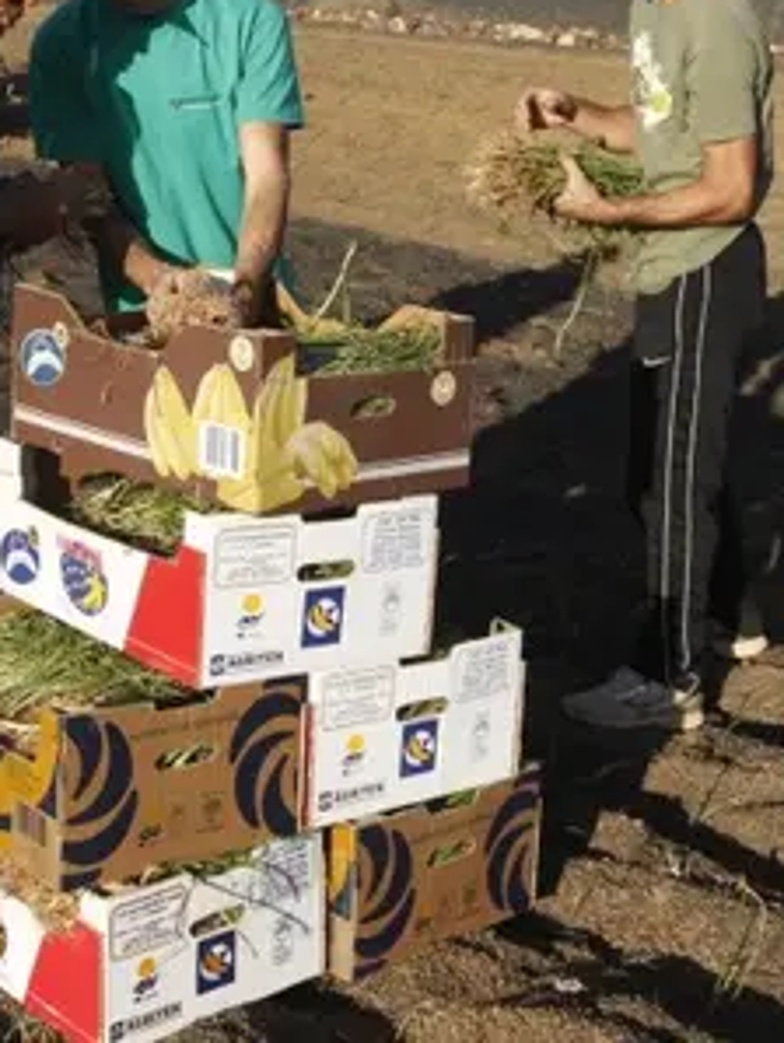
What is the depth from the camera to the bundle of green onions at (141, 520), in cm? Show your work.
Edge pixels: (68, 501), (213, 508)
Real span parallel to the image plane ≈ 27.9 cm
Span in the image = √((213 - 68)² + (508 - 501)²) = 145 px
Focal length ≈ 2000 px
Distance = focal length × real span / span in the image = 2000 × 27.9 / 145 = 384.8 cm
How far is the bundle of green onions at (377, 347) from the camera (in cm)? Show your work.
Edge pixels: (297, 352), (439, 347)
Real span parallel to the image plane ≈ 27.5 cm
Span in the image = √((439 - 297)² + (352 - 347)²) = 142 px
Distance = focal length × real span / span in the image = 2000 × 27.5 / 142 = 387.3 cm
